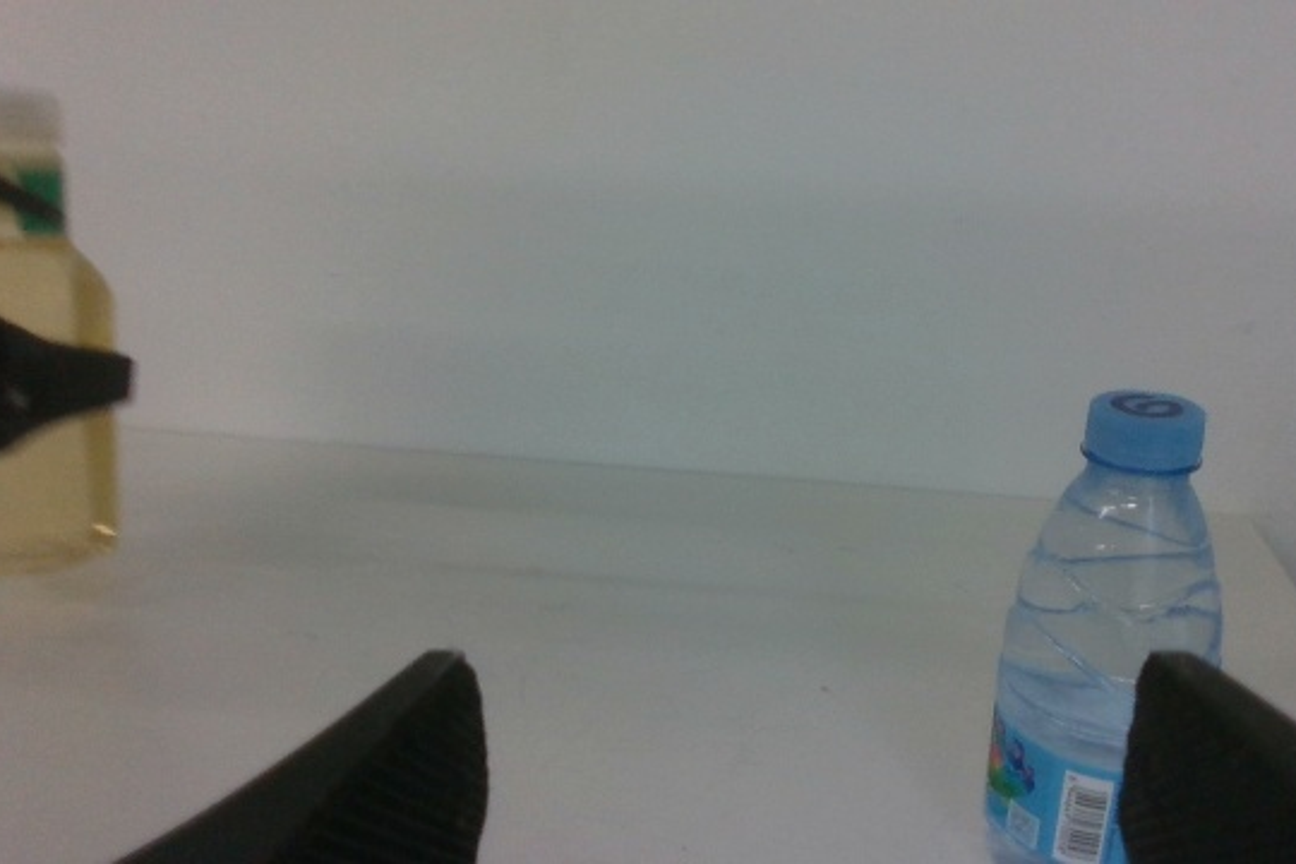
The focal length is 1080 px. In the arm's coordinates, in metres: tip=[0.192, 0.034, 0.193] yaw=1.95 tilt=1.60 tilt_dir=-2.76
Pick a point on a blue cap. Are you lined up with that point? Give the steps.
Blue cap: pixel (1143, 423)
Going straight down, the gripper lands: below the image
Gap right in the image ≈ 0.101 m
Gap up in the image ≈ 0.186 m
Image right, in the arm's axes = (cos(yaw), sin(yaw)) = (cos(1.95), sin(1.95)) = (-0.370, 0.929)
Image up, in the arm's axes = (-sin(yaw), cos(yaw)) = (-0.929, -0.370)
Move = gap right * image right + gap up * image up = 0.101 * (-0.370, 0.929) + 0.186 * (-0.929, -0.370) = (-0.210, 0.025) m
Target = tip + move = (0.192, 0.034) + (-0.210, 0.025) = (-0.018, 0.059) m
Distance to move = sqrt((-0.210)^2 + 0.025^2) = 0.211 m
Lined up (within 0.02 m)? 0.211 >= 0.02, so no
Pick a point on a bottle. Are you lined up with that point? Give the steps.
Bottle: pixel (1117, 601)
Going straight down, the gripper lands: below the image
Gap right in the image ≈ 0.099 m
Gap up in the image ≈ 0.177 m
Image right, in the arm's axes = (cos(yaw), sin(yaw)) = (cos(1.95), sin(1.95)) = (-0.370, 0.929)
Image up, in the arm's axes = (-sin(yaw), cos(yaw)) = (-0.929, -0.370)
Move = gap right * image right + gap up * image up = 0.099 * (-0.370, 0.929) + 0.177 * (-0.929, -0.370) = (-0.201, 0.026) m
Target = tip + move = (0.192, 0.034) + (-0.201, 0.026) = (-0.009, 0.060) m
Distance to move = sqrt((-0.201)^2 + 0.026^2) = 0.203 m
Lined up (within 0.02 m)? 0.203 >= 0.02, so no
